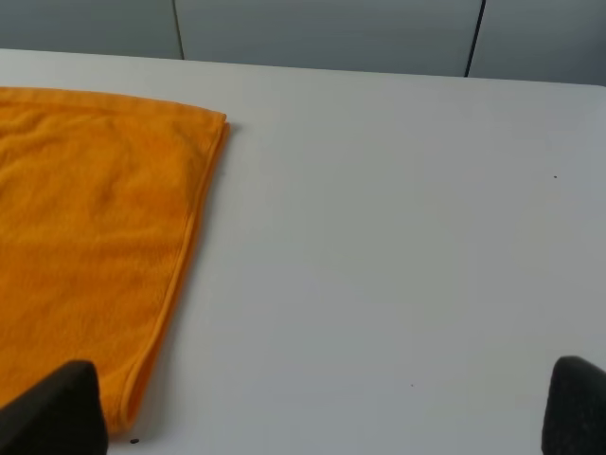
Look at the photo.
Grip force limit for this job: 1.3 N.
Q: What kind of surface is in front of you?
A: A plain white tabletop
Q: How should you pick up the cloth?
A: Pinch it gently by an edge or corner
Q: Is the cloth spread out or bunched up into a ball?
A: The cloth is spread out mostly flat.
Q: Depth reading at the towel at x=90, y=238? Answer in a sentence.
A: The camera is separated from the towel at x=90, y=238 by 453 mm.
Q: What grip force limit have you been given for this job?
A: The grip force limit is 1.3 N.
